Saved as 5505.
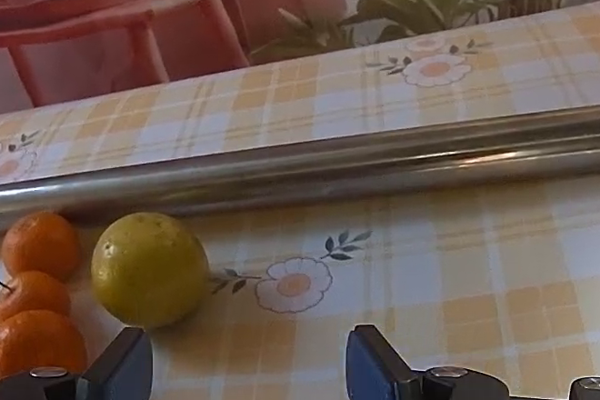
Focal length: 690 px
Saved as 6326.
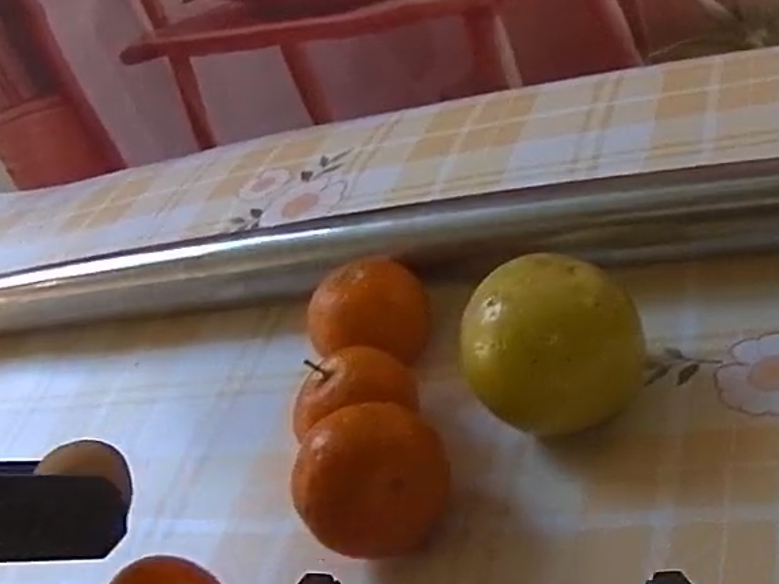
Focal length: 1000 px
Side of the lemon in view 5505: left.
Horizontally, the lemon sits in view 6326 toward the right.
